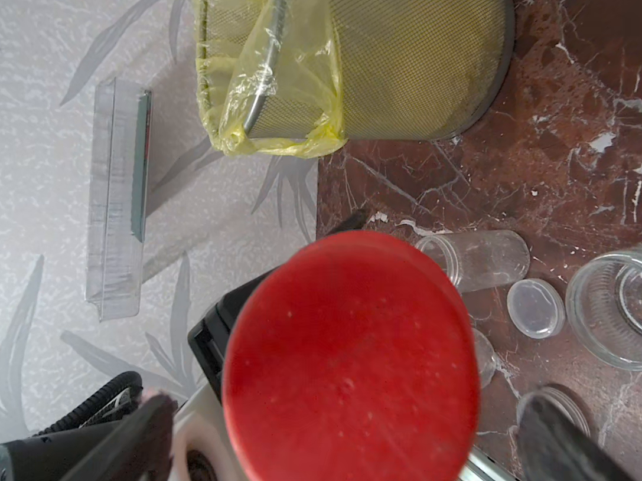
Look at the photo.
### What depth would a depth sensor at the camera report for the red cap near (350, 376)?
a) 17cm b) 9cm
b)

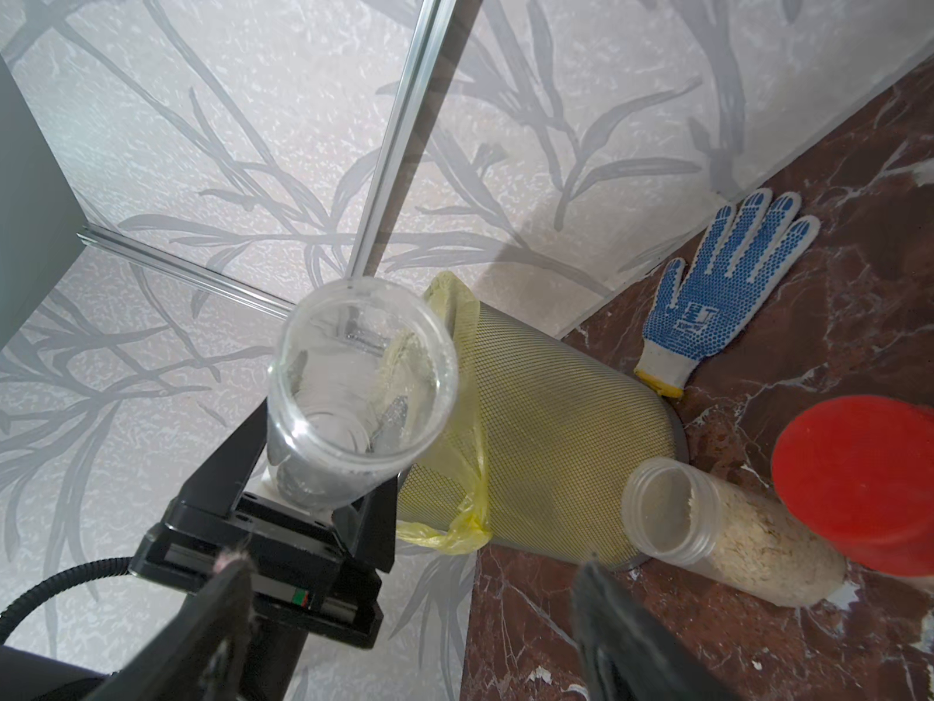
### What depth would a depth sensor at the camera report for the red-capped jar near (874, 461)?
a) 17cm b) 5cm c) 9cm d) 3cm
a)

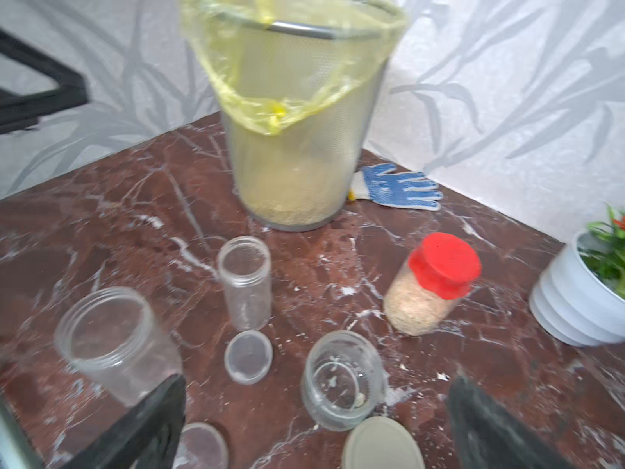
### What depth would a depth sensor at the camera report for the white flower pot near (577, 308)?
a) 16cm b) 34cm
b)

